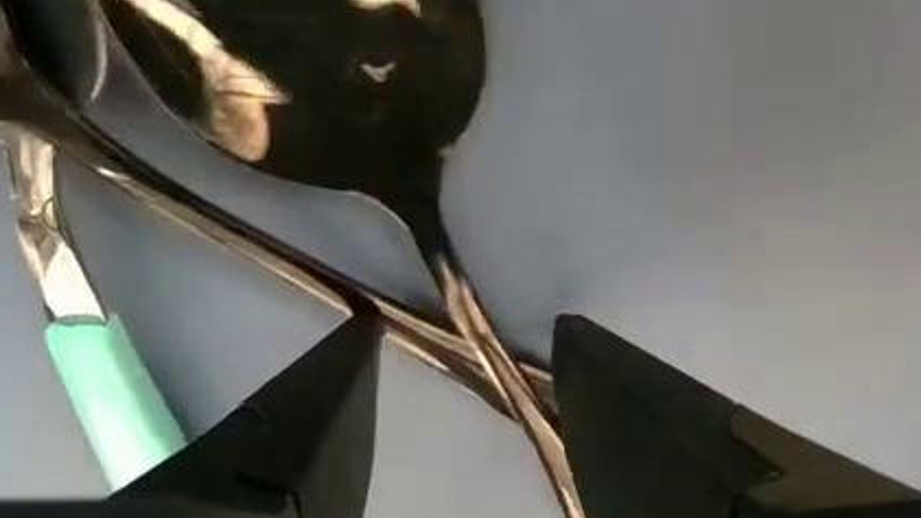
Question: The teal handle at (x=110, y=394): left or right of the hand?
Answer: left

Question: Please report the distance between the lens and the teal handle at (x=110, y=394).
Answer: 116 mm

